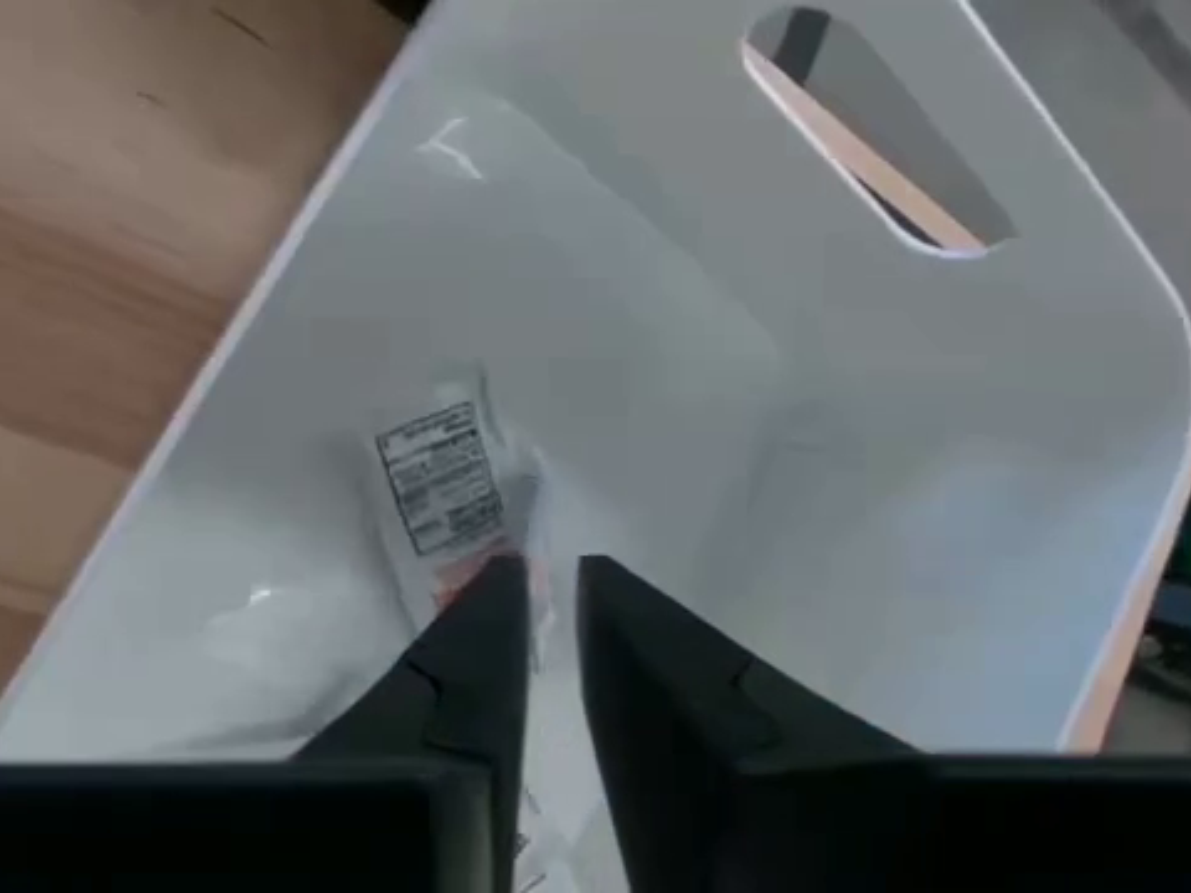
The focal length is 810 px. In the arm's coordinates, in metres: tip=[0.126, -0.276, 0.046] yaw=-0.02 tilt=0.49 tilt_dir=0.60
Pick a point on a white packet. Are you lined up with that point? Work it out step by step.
White packet: at (455, 479)
Going straight down, the gripper lands at: (425, 515)
Error right in the image ~ 0.007 m
Error up in the image ~ 0.006 m
Image right, in the arm's axes = (cos(yaw), sin(yaw)) = (cos(-0.02), sin(-0.02)) = (1.000, -0.020)
Image up, in the arm's axes = (-sin(yaw), cos(yaw)) = (0.020, 1.000)
Move = error right * image right + error up * image up = 0.007 * (1.000, -0.020) + 0.006 * (0.020, 1.000) = (0.007, 0.006) m
New position = tip + move = (0.126, -0.276) + (0.007, 0.006) = (0.133, -0.270) m
Distance to move = sqrt(0.007**2 + 0.006**2) = 0.009 m
Lined up (within 0.02 m)? 0.009 < 0.02, so yes
